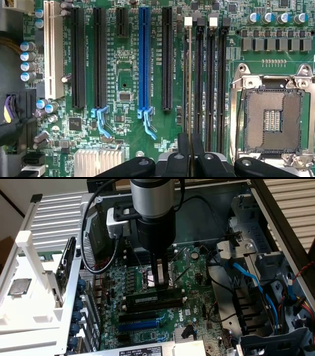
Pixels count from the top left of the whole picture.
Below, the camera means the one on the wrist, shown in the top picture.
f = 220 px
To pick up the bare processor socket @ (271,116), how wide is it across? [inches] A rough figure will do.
2 inches
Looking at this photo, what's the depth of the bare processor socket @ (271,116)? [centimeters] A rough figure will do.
19 centimeters
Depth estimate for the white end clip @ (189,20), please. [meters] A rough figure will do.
0.18 meters
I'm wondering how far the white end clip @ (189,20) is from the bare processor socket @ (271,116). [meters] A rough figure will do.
0.11 meters
